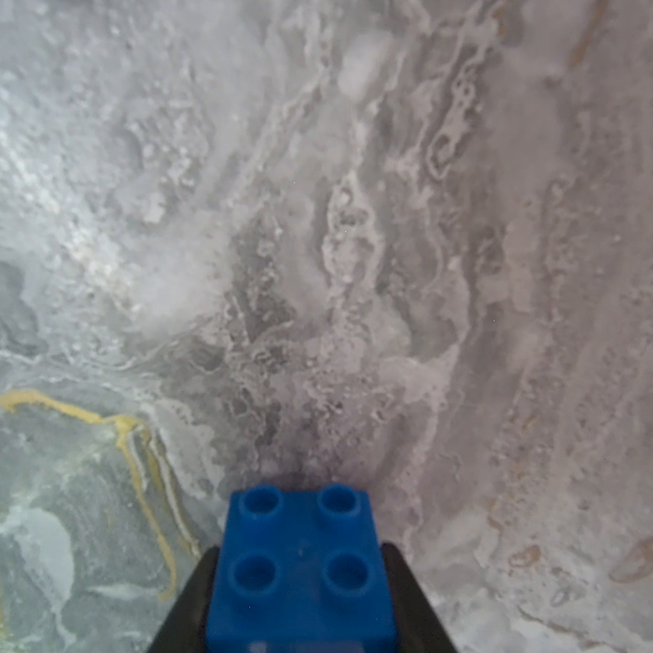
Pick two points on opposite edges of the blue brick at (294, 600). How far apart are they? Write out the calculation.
Real size ~ 3.1 cm
Opposite edges: (211, 600), (390, 600)
Size in the image = 390 - 211 = 179 px
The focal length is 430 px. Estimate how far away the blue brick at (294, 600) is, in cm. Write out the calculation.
Depth = focal length * real size / size in the image = 430 * 3.1 / 179 = 7.4 cm
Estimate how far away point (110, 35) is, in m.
0.07
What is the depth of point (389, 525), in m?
0.11
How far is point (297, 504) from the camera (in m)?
0.09
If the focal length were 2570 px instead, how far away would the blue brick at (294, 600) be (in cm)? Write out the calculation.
Depth = focal length * real size / size in the image = 2570 * 3.1 / 179 = 44.5 cm
